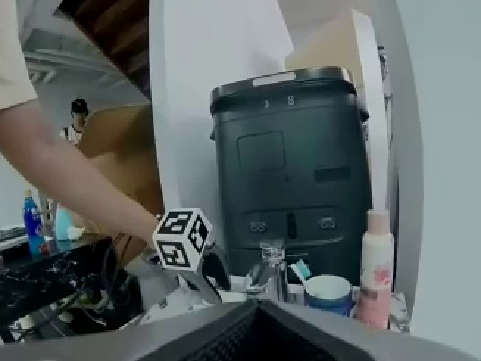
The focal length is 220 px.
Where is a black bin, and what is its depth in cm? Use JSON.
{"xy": [287, 177], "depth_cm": 69.2}
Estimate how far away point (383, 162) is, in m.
1.50
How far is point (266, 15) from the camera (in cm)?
188.0
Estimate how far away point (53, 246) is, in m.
0.62
